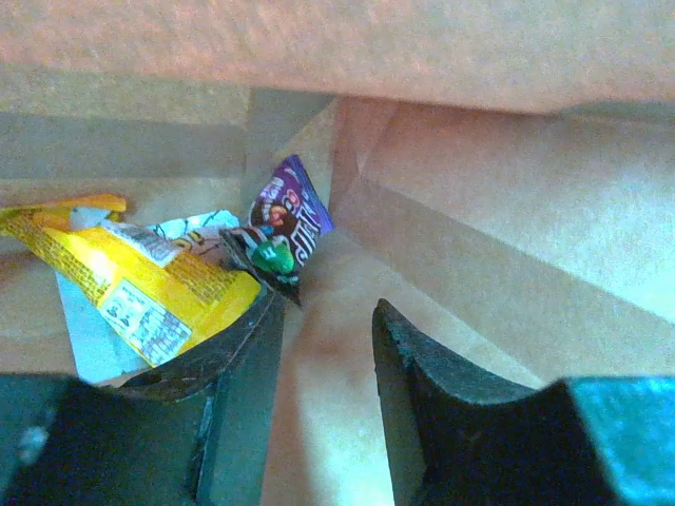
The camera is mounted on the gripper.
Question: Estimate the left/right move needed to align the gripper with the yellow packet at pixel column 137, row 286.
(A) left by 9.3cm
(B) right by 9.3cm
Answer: (A) left by 9.3cm

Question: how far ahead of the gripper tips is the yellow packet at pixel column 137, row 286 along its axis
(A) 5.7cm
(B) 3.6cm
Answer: (B) 3.6cm

